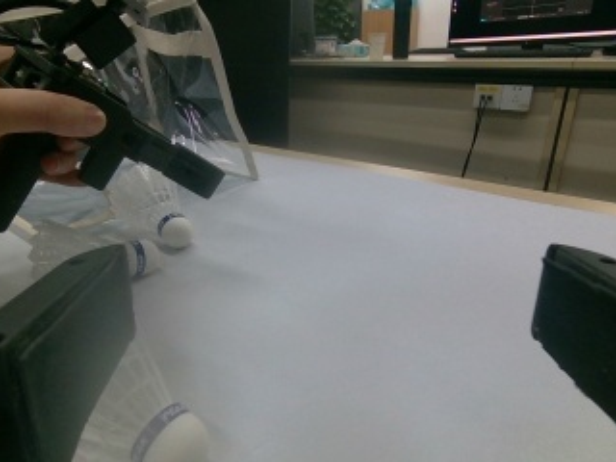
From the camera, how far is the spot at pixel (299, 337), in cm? Roughly 23.6 cm.
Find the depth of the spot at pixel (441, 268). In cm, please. I'd estimate 30.2 cm.
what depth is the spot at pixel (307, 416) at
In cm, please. That's 18.7 cm.
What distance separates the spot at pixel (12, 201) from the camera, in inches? About 9.9 in from the camera.
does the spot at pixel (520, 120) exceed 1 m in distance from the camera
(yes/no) yes
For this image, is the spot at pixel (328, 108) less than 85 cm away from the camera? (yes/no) no
